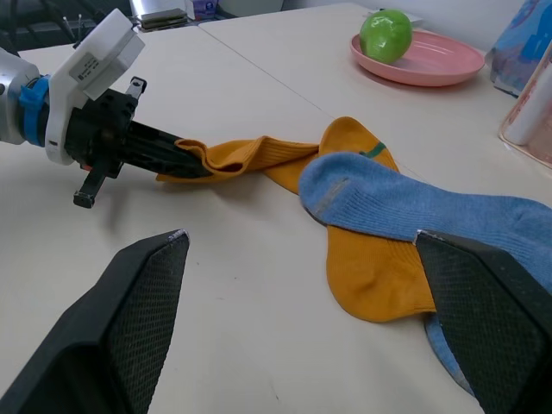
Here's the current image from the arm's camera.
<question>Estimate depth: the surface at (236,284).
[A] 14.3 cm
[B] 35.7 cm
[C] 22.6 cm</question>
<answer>[C] 22.6 cm</answer>
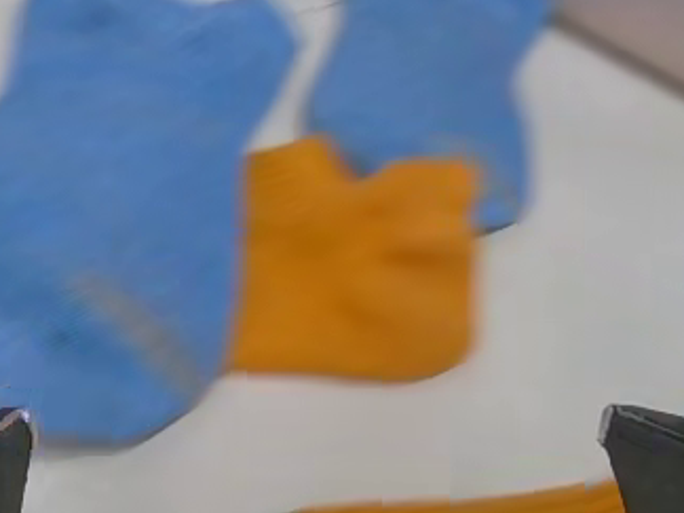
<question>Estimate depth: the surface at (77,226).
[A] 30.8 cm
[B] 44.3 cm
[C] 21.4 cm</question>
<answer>[C] 21.4 cm</answer>
